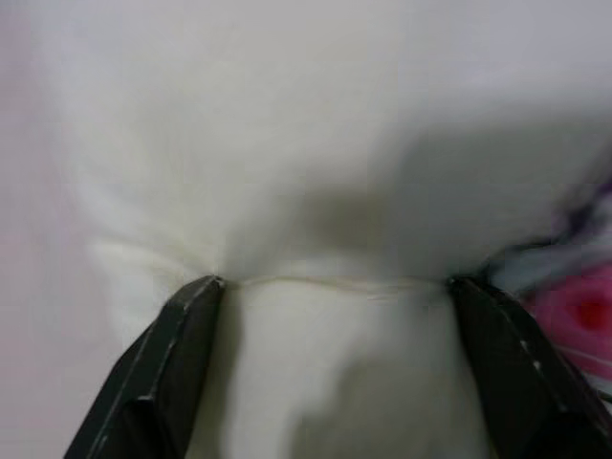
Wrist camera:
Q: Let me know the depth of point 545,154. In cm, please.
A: 7.7
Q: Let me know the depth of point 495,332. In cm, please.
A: 8.3
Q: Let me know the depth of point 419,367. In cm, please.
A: 9.0
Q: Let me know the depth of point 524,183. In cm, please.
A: 8.1
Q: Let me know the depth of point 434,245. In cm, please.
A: 9.0
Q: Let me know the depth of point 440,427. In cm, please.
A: 8.5
